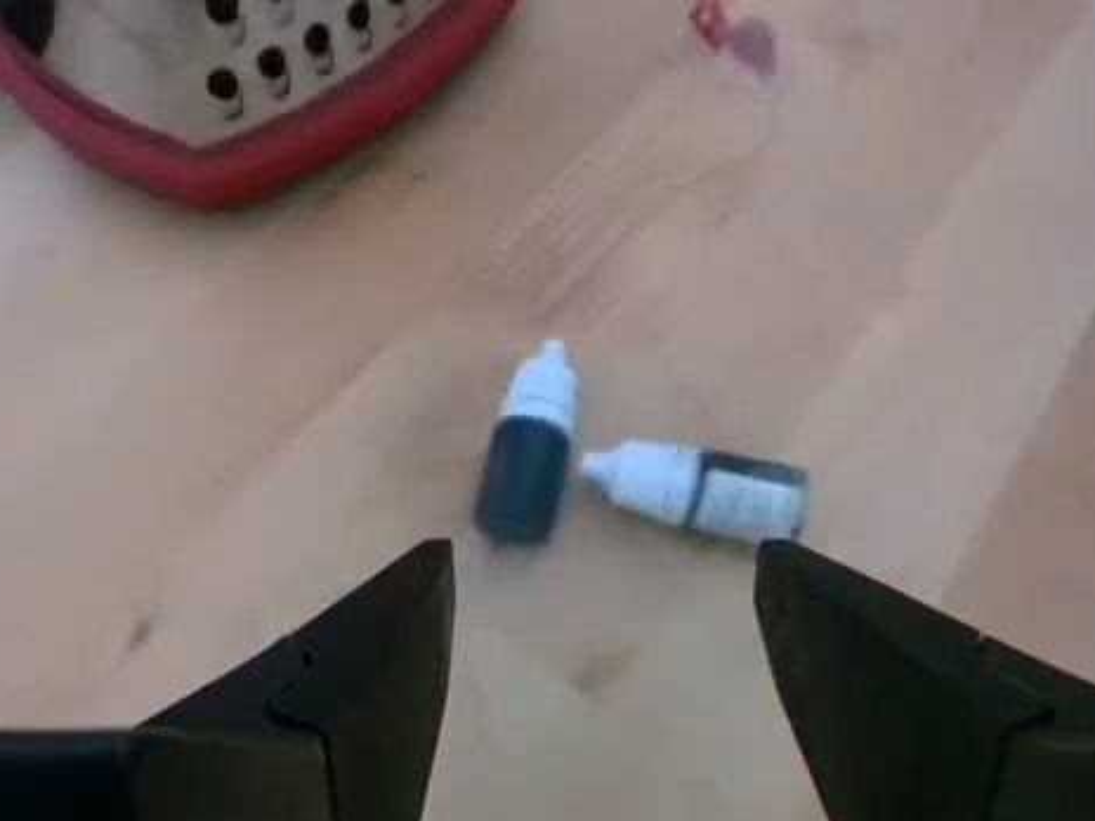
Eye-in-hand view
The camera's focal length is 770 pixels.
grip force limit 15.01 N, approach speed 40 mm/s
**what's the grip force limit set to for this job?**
The grip force limit is 15.01 N.

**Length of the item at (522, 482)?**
Approximately 0.027 metres.

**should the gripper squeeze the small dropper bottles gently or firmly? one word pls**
Gently

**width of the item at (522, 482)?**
Approximately 0.017 metres.

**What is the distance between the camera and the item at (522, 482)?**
Approximately 0.166 metres.

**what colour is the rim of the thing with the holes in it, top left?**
red

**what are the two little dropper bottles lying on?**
They're lying on a light wooden surface.

